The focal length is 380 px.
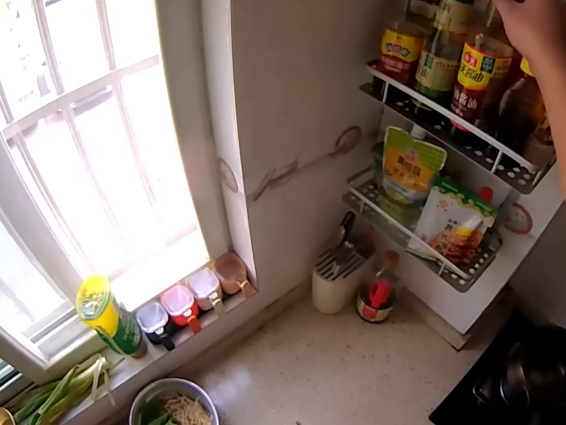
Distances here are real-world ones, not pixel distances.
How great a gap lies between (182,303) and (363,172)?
48.5cm

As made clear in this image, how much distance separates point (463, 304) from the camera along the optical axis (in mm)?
825

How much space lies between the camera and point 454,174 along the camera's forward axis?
0.67 metres

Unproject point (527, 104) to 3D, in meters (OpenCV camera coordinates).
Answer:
(0.314, -0.148, 0.406)

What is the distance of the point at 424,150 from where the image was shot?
60.9 centimetres

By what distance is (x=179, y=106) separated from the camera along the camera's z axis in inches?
21.96

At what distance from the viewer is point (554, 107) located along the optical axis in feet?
0.89

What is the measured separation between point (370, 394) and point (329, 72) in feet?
2.36

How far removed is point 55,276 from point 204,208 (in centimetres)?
37.3

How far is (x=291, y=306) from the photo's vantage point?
1.00m

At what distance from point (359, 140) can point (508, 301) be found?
663 millimetres

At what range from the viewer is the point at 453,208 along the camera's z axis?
58.9 cm

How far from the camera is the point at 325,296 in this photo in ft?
3.01

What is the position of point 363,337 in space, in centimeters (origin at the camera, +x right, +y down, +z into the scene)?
(20.5, 32.9, 94.0)

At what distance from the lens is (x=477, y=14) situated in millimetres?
378

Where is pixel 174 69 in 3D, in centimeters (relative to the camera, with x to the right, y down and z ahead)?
(-16.5, -20.6, 51.1)
